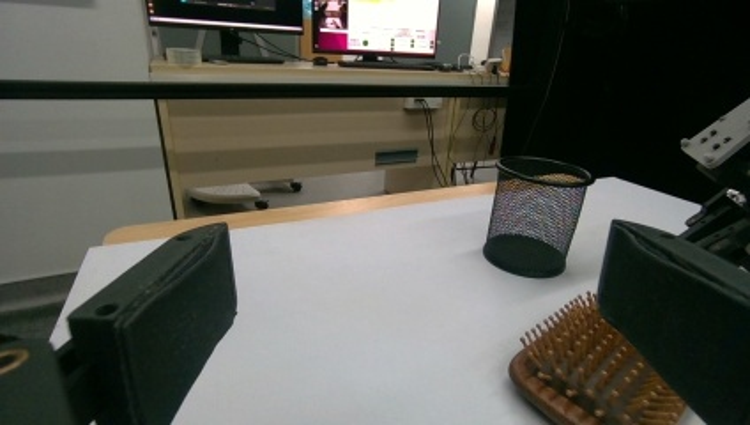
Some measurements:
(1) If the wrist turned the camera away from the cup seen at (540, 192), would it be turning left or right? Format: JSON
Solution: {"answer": "left"}
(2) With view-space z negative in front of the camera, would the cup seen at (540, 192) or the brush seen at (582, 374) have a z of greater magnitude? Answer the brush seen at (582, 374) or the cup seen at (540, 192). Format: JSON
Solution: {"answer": "the cup"}
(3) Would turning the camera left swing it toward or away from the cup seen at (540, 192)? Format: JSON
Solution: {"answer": "away from"}
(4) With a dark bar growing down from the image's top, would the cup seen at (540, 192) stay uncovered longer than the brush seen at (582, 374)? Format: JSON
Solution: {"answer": "no"}
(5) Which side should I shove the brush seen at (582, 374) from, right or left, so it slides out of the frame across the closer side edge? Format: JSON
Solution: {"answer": "left"}
